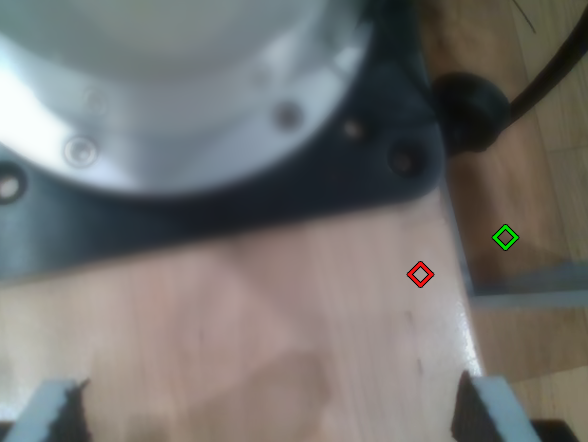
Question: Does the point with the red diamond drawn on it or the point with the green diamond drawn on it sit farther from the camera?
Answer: the point with the green diamond drawn on it

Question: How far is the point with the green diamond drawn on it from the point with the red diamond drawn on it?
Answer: 90.9 centimetres

